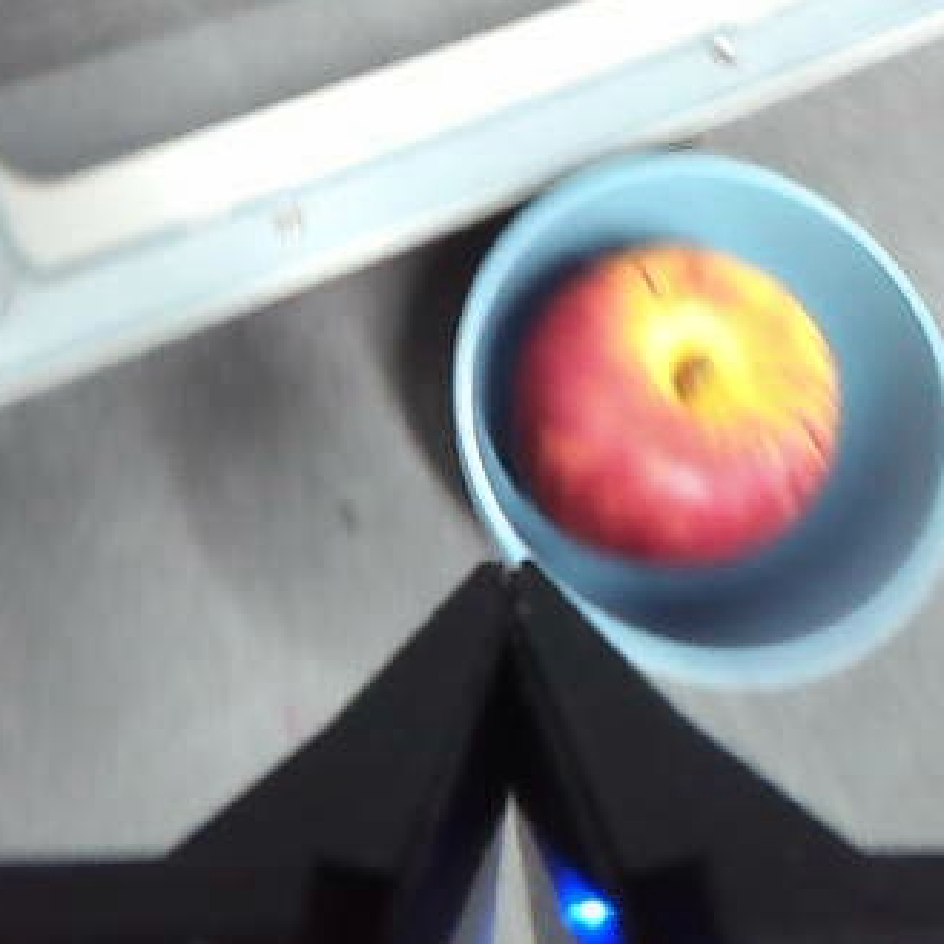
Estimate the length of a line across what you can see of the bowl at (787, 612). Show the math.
Actual span ≈ 12.1 cm
Edges: (494, 242), (929, 590)
Span in pixels = √((929 − 494)² + (590 − 242)²) = 557 px
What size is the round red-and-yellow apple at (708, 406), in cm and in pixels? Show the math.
Actual span ≈ 7.1 cm
Edges: (515, 406), (839, 406)
Span in pixels = 839 − 515 = 324 px
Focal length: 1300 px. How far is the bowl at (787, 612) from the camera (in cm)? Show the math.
Distance from the camera = focal length × actual span / span in pixels = 1300 × 12.1 / 557 = 28.2 cm
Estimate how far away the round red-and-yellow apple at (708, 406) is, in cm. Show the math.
Distance from the camera = focal length × actual span / span in pixels = 1300 × 7.1 / 324 = 28.5 cm
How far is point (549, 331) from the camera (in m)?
0.282
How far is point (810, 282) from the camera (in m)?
0.324
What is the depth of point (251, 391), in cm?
32.1
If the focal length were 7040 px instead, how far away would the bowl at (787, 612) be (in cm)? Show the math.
Distance from the camera = focal length × actual span / span in pixels = 7040 × 12.1 / 557 = 152.9 cm
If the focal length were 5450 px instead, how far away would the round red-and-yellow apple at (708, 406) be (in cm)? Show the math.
Distance from the camera = focal length × actual span / span in pixels = 5450 × 7.1 / 324 = 119.4 cm
